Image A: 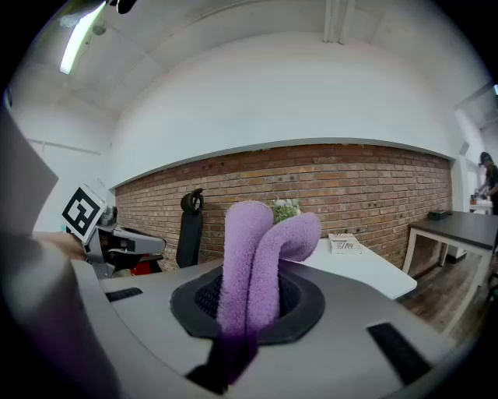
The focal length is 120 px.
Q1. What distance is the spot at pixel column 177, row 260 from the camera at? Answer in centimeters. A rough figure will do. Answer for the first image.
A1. about 82 cm

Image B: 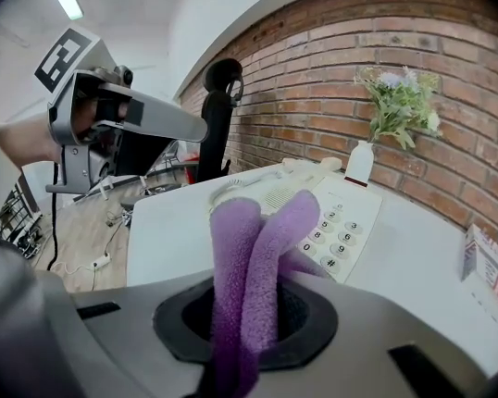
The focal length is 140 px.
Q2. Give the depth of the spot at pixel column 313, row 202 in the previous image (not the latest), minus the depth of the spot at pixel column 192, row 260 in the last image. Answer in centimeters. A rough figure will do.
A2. 61 cm

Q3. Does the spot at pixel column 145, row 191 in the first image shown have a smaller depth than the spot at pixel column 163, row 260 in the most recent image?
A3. no

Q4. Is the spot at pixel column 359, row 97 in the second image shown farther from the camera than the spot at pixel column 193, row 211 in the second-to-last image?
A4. no

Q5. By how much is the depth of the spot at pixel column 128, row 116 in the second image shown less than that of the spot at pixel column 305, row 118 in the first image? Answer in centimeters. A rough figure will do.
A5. 57 cm

